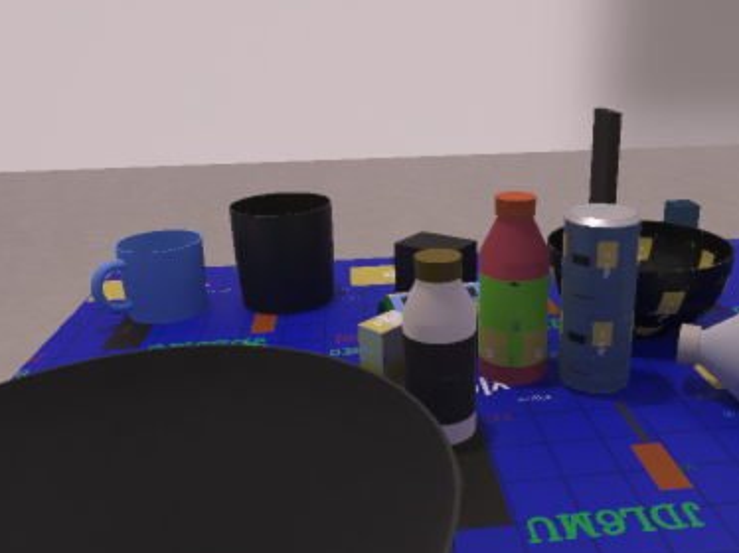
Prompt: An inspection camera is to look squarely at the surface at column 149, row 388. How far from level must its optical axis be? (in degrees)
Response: 19 degrees

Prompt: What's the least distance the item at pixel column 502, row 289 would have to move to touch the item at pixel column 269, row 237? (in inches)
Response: 7.5 inches

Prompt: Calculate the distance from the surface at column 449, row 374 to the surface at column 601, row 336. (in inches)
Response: 4.9 inches

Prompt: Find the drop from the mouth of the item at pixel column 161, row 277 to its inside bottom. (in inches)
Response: 2.7 inches

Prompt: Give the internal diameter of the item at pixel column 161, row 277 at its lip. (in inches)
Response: 3.0 inches

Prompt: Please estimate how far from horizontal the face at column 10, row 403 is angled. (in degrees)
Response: 79 degrees

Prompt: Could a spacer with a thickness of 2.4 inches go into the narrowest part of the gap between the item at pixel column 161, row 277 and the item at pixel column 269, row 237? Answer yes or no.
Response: no

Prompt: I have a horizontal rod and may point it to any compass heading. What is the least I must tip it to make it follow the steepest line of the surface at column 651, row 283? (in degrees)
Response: 87 degrees

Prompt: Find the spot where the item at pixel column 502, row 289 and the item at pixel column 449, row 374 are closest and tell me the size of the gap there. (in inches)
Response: 2.0 inches

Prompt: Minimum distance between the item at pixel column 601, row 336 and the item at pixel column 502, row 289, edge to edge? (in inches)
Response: 0.4 inches

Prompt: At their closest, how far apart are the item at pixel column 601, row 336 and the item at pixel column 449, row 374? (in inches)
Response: 3.2 inches

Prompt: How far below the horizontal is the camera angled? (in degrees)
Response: 20 degrees

